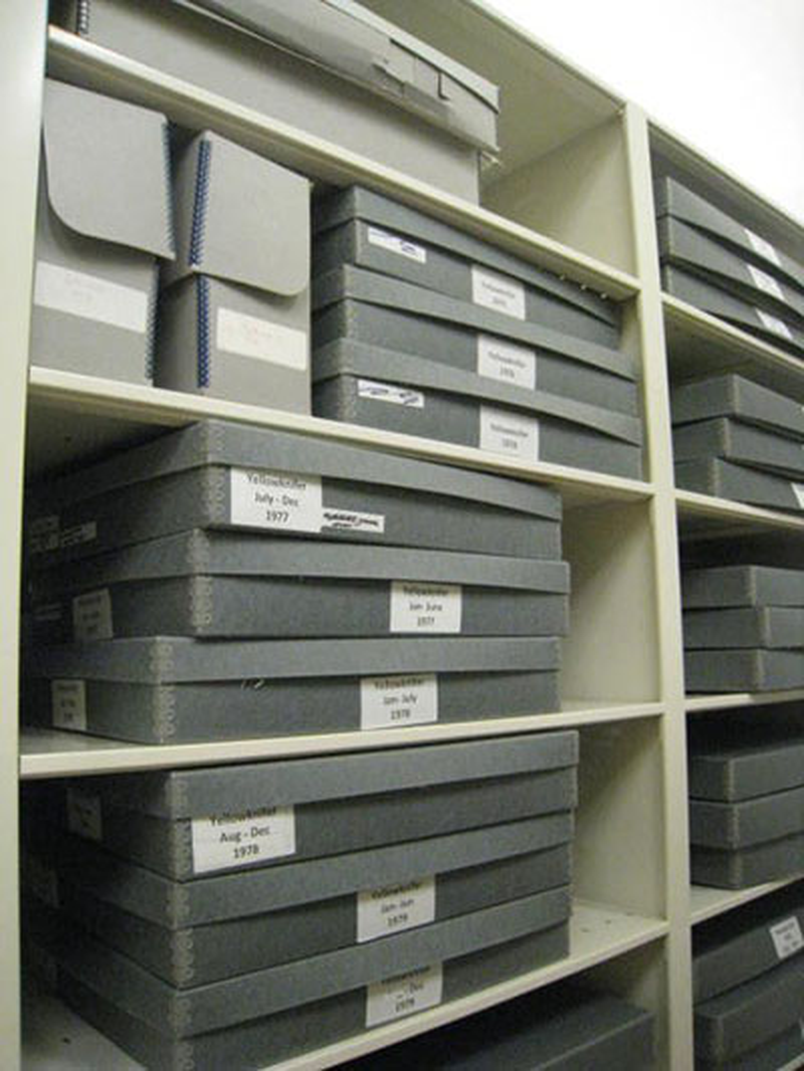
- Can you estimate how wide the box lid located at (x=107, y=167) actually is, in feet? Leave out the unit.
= 0.5
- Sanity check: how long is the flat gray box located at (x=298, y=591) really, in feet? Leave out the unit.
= 2.1
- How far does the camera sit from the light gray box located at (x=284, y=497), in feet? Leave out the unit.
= 5.1
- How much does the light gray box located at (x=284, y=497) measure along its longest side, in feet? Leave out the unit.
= 2.0
